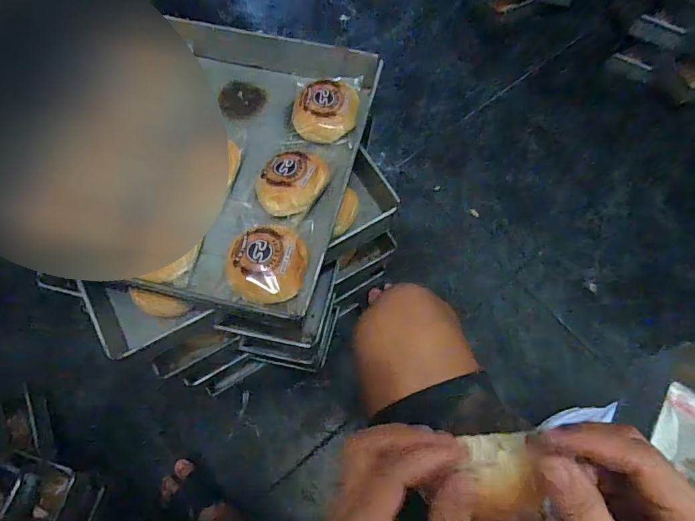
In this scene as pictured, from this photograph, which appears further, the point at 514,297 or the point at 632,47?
the point at 632,47

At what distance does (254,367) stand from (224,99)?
0.51m

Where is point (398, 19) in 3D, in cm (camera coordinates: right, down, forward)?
(15.5, -73.4, 133.5)

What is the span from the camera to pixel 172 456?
84.3 cm

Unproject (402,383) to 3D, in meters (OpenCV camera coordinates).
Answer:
(0.050, 0.113, 0.402)

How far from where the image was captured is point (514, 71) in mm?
1317

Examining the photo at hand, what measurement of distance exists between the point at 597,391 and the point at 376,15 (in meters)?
1.19

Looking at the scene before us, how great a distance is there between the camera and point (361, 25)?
1352 millimetres

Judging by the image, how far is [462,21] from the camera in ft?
4.47

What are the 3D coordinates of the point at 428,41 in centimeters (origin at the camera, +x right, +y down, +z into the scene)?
(25.4, -69.0, 138.1)

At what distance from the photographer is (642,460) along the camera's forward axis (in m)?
0.23

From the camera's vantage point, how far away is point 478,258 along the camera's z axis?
1073mm

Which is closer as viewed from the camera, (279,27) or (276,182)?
(276,182)

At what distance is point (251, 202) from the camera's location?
1.859 ft

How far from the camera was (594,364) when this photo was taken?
0.92m

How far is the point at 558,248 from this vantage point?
1.01 meters

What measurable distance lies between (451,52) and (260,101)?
0.95 meters

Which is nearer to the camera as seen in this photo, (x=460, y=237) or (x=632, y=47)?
(x=460, y=237)

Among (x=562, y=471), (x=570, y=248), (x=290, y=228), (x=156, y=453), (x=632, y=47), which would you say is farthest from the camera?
(x=632, y=47)

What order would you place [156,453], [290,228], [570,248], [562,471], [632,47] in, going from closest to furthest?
[562,471]
[290,228]
[156,453]
[570,248]
[632,47]

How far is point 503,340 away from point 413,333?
2.122 ft

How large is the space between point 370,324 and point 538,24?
1318 mm

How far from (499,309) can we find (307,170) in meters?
0.65
